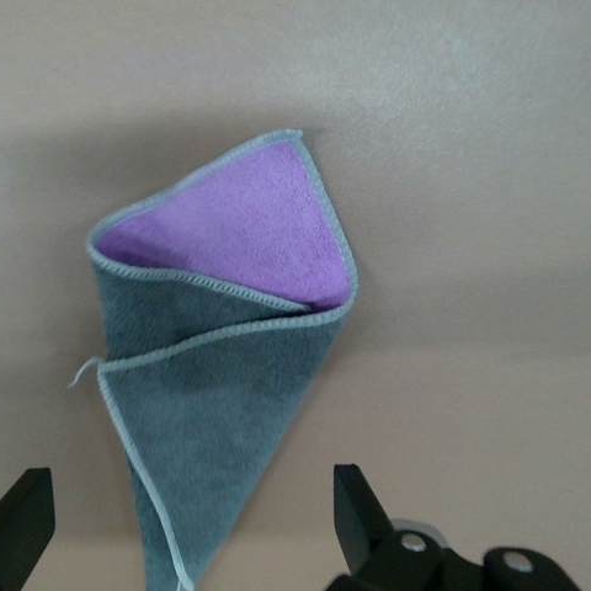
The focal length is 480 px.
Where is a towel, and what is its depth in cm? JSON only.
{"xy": [225, 273], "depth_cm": 24.4}
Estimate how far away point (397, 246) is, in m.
0.231
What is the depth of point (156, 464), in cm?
28.2
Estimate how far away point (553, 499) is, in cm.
26.8
